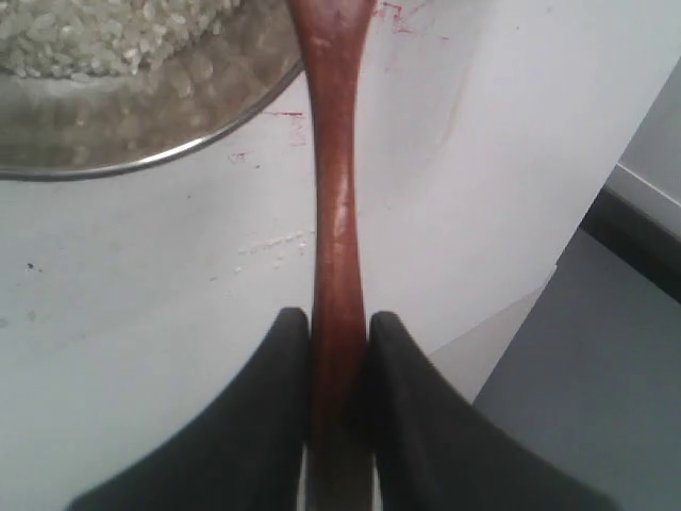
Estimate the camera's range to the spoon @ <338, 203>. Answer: Its depth is about 0.10m.
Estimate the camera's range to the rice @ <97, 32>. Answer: Its depth is about 0.14m.
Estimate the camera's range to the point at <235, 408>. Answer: Its depth is about 0.08m.
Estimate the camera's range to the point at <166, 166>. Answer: Its depth is about 0.23m.
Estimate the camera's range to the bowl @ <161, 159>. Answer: Its depth is about 0.14m.
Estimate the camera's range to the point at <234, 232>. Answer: Its depth is about 0.28m.
